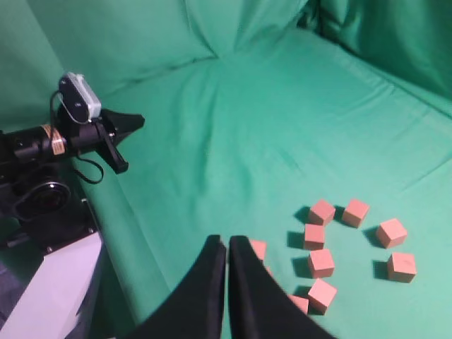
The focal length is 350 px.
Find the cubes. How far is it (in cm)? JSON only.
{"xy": [321, 263], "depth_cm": 50.5}
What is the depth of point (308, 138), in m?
0.73
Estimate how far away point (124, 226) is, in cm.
60.1
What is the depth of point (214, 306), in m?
0.08
